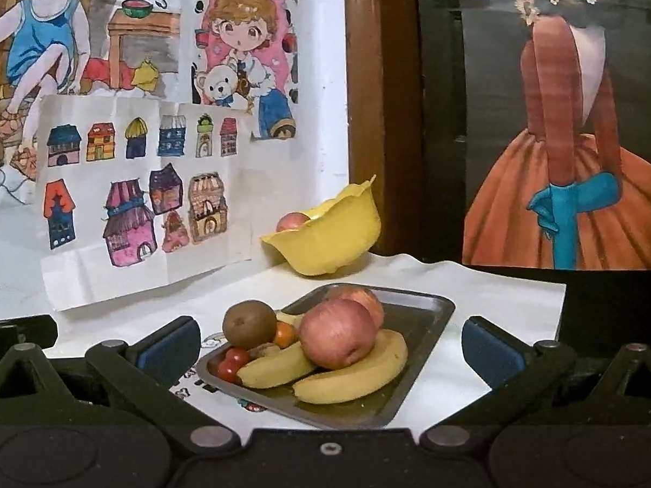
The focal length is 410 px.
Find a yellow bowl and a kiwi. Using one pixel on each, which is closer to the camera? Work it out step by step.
Yellow bowl: pixel (340, 229), depth ≈ 61.0 cm
Kiwi: pixel (249, 324), depth ≈ 38.8 cm
Compare the depths: 38.8 < 61.0
Closer: kiwi
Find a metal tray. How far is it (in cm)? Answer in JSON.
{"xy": [421, 317], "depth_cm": 51.0}
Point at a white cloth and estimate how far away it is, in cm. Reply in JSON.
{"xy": [526, 307], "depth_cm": 51.5}
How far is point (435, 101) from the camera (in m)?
0.93
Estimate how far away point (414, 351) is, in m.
0.42
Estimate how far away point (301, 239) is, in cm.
61.4
